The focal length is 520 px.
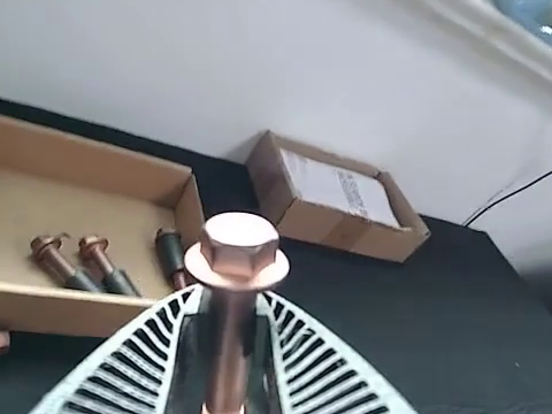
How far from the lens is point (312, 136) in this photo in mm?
584

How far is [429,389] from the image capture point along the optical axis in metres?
0.465

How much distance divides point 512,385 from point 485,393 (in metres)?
0.054

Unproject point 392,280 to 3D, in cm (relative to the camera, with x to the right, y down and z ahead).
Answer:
(12.9, 8.1, 56.8)

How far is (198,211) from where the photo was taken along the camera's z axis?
0.412m

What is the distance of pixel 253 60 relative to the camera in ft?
1.630

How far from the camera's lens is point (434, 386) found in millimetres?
470

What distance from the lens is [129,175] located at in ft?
1.389

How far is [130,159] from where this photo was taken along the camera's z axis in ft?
1.357

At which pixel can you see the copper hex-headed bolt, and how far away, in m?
[238, 254], 0.105 m

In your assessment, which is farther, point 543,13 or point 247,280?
point 543,13

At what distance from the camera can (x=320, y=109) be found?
1.841ft

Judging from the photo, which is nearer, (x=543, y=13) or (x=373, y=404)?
(x=373, y=404)

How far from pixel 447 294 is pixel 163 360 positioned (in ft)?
1.836

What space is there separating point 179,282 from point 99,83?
0.205 meters

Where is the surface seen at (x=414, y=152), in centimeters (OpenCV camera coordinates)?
(17.3, -6.8, 65.0)

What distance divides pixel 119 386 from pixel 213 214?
40.0 cm

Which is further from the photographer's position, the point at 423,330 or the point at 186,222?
the point at 423,330
